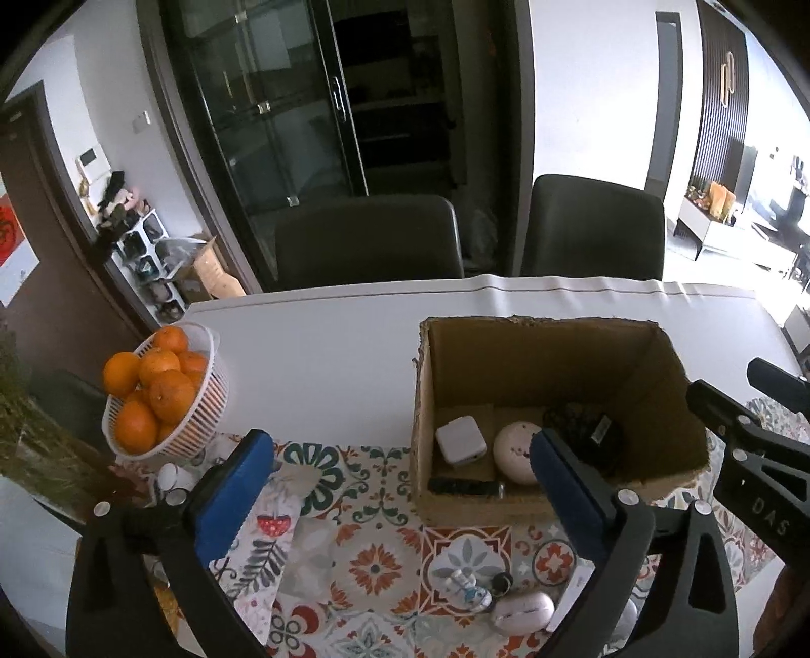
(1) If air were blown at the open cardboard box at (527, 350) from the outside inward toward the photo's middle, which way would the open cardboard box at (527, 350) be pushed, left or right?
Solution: Left
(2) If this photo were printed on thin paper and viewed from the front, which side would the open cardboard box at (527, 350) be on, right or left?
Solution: Right
